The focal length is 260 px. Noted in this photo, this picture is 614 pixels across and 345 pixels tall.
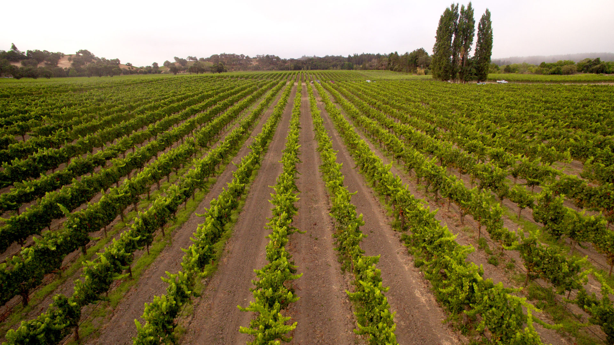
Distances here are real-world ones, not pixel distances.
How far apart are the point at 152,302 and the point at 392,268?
9.44 metres

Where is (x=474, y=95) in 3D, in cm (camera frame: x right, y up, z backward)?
(3472, 1602, -5341)

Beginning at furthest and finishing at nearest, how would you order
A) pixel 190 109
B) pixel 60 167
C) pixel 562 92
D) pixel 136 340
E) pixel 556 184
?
pixel 562 92 → pixel 190 109 → pixel 60 167 → pixel 556 184 → pixel 136 340

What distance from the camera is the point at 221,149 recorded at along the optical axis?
70.6 ft

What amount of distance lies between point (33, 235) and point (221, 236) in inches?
411

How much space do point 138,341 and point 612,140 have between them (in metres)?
33.8

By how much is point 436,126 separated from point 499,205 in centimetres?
2038

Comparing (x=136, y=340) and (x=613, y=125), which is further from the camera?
(x=613, y=125)

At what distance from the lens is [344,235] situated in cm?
1172

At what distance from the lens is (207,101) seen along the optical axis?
47000mm

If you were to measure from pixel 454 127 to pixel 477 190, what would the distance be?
16.4 m

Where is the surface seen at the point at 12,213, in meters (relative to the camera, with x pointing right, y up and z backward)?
(-17.29, -2.41, -15.11)

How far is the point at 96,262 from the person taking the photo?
10422 mm

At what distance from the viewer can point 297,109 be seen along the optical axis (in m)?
39.6

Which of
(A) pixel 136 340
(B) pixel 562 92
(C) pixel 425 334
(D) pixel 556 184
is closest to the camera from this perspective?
(A) pixel 136 340

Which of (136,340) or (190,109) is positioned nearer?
(136,340)

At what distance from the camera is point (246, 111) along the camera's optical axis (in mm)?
47250

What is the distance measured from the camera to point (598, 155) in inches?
711

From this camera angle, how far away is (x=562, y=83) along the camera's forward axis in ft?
247

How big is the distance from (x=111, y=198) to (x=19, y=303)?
5.22 m

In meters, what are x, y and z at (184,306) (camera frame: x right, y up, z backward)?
(-4.78, -5.23, -10.09)

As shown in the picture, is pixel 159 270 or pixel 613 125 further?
pixel 613 125

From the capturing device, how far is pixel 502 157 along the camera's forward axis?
1877 centimetres
